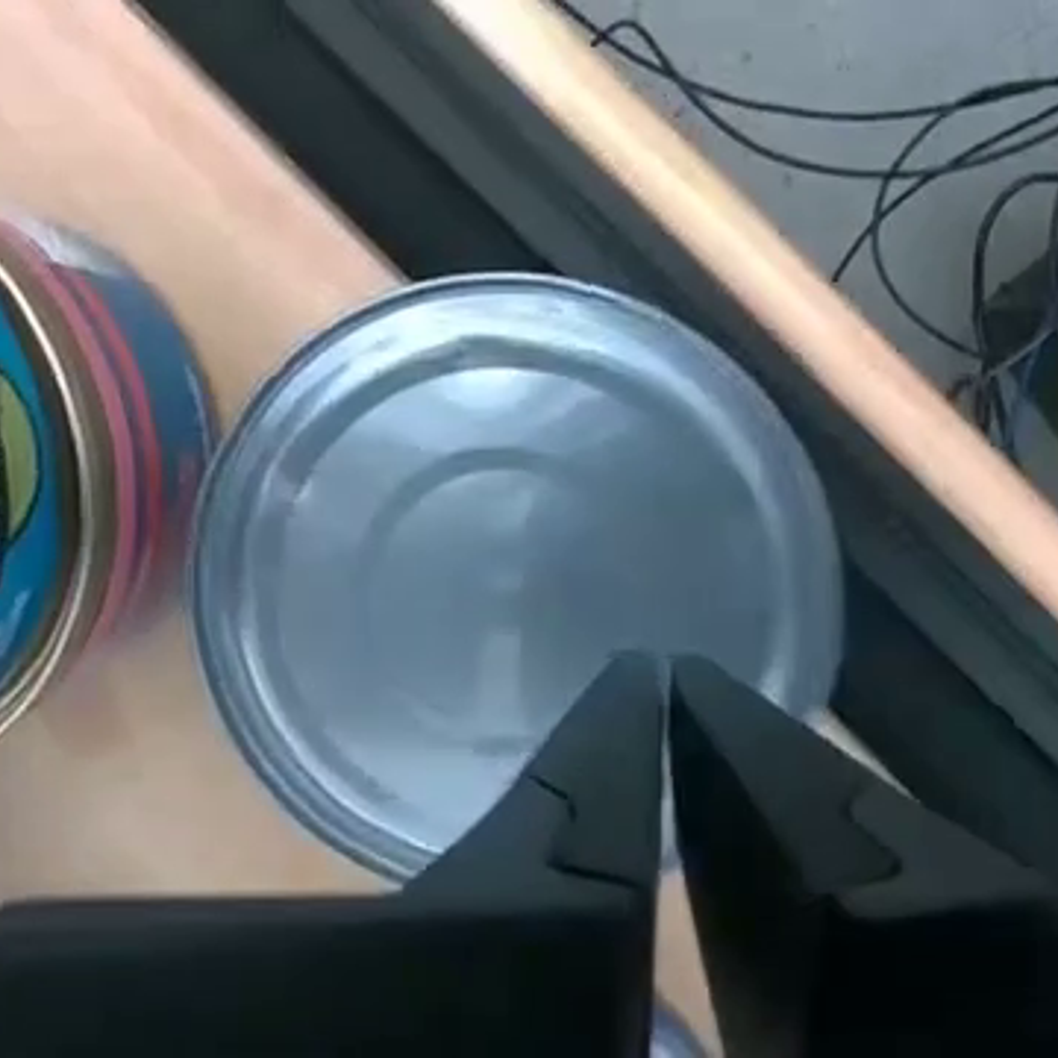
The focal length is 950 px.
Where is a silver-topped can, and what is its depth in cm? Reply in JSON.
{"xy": [506, 559], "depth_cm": 12.1}
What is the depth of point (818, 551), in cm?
12.2
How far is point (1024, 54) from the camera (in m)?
0.90
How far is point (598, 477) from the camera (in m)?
0.12
